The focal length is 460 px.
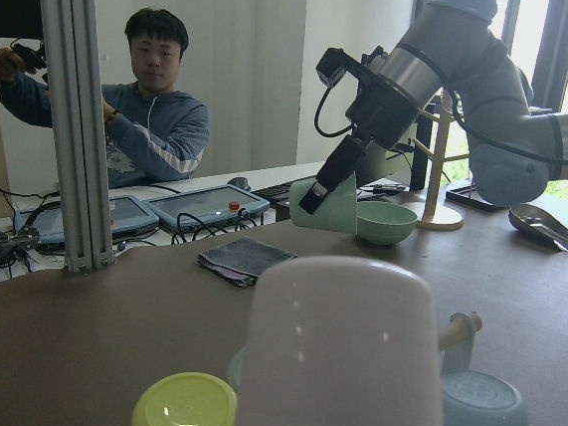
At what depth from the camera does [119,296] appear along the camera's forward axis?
65.6 centimetres

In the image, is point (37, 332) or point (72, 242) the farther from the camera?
point (72, 242)

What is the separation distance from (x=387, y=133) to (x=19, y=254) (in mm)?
795

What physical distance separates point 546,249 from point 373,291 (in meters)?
0.95

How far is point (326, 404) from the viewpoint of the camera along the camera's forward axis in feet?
0.33

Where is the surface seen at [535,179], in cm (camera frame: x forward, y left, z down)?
(49.9, -27.6, -3.7)

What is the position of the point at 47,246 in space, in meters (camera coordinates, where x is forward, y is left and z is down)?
(0.994, 0.501, 0.071)

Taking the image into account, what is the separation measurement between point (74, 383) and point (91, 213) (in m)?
0.28

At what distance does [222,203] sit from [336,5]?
1716 millimetres

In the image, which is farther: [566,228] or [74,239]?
[566,228]

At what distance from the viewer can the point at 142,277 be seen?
0.71 metres

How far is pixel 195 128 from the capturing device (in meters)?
1.58

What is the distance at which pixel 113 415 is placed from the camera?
1.475ft

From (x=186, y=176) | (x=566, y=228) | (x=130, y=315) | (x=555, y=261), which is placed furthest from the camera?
(x=186, y=176)

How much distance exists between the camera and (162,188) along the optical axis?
142.2 cm

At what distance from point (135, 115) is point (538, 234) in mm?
1267

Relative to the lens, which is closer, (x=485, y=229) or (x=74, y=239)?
(x=74, y=239)

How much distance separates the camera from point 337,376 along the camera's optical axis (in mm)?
101

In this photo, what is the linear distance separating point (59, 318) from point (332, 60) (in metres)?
0.47

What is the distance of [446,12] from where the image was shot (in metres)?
0.51

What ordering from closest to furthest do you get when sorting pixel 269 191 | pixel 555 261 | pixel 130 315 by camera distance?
1. pixel 130 315
2. pixel 555 261
3. pixel 269 191

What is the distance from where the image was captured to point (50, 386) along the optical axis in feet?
1.58

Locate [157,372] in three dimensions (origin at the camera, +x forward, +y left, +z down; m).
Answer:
(0.510, 0.138, 0.174)
